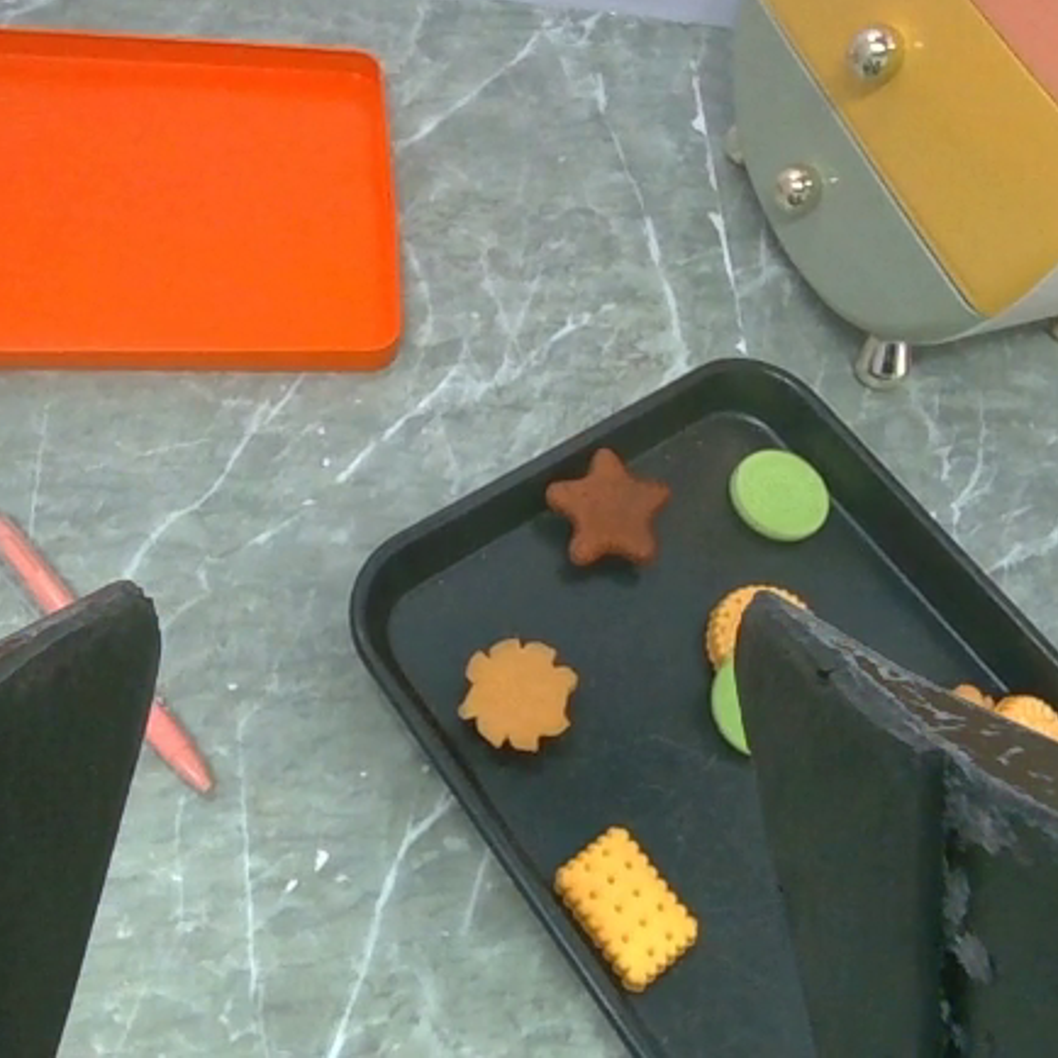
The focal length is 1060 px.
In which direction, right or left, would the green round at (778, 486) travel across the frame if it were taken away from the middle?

right

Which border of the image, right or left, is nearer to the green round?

right

